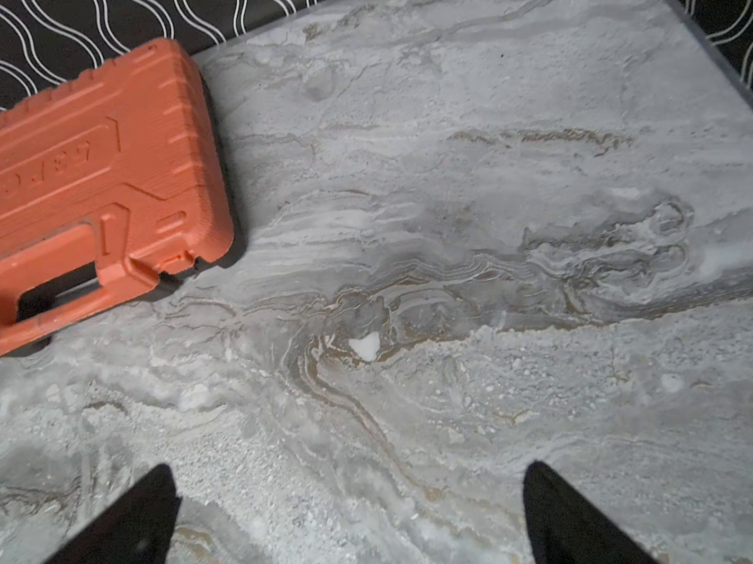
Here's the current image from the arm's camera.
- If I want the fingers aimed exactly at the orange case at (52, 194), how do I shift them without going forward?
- About 224 millimetres to the left and 26 millimetres up.
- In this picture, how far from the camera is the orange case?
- Approximately 263 millimetres.
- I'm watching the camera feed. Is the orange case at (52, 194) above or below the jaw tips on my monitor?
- In the photo, the orange case at (52, 194) is above the jaw tips.
